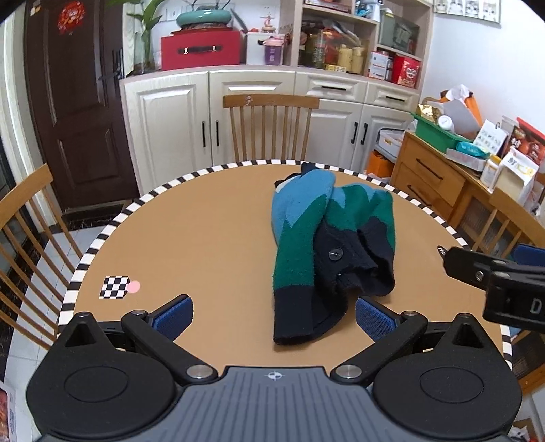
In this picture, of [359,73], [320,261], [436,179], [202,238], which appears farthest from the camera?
[359,73]

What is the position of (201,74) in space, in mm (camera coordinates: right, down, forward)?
(-373, -847, 1082)

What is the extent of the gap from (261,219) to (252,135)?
89.7 centimetres

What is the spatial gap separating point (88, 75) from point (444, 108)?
2225 mm

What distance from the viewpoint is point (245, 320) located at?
388 mm

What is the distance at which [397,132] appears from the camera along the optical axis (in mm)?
1332

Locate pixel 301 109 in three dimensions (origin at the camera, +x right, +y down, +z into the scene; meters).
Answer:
(0.150, -0.693, 1.238)

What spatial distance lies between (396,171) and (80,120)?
223.6 cm

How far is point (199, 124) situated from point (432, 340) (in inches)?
56.59

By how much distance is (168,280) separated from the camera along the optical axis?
0.432m

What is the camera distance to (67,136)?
1.436 m

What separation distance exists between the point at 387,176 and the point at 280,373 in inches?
60.59

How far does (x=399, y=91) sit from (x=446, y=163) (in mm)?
755

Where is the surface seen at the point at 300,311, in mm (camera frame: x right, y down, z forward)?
(40, 110, 375)

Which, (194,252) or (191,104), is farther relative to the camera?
(191,104)

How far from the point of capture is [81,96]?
1.275 metres

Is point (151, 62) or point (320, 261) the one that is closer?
point (320, 261)

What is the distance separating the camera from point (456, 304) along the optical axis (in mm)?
406

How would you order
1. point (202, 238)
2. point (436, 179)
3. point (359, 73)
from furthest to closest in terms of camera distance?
point (359, 73) > point (436, 179) > point (202, 238)

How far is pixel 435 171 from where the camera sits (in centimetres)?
96.4

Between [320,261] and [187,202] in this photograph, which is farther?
[187,202]

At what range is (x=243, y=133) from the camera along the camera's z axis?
4.205ft

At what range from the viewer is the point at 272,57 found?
44.52 inches
